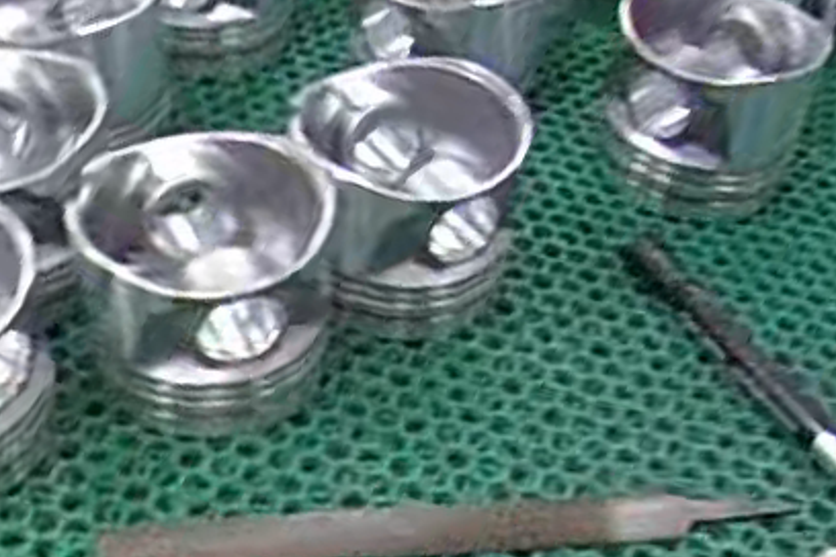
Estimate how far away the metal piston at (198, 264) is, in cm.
44.4
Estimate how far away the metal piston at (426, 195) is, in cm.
48.4
